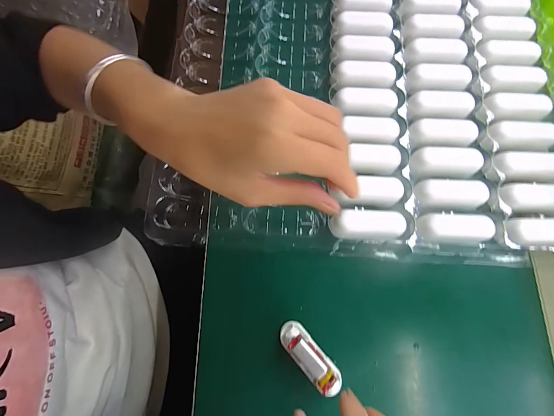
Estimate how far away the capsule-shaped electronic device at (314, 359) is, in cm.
24.6
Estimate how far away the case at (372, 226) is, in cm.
27.2
